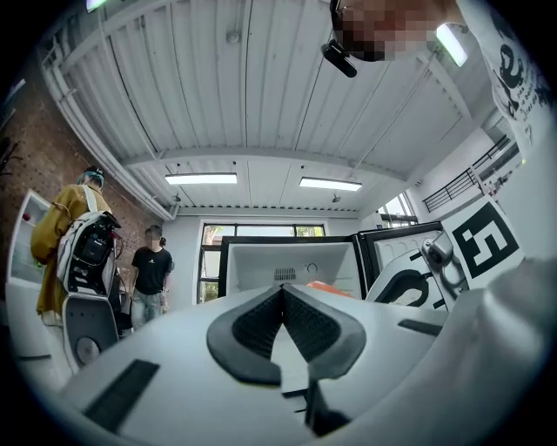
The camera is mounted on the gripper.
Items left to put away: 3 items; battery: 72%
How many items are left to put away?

There are 3 items left to put away.

What's the depth to the spot seen at x=287, y=262? Use m. Return JSON.

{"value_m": 0.52}

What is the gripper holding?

The gripper doesn't appear to be holding anything.

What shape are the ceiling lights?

The ceiling lights are long rectangles.

I want to know how far the spot at x=344, y=242 is from the camera. Use m. Return JSON.

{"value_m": 0.38}

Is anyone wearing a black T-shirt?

Yes, a person standing on the left is wearing one.

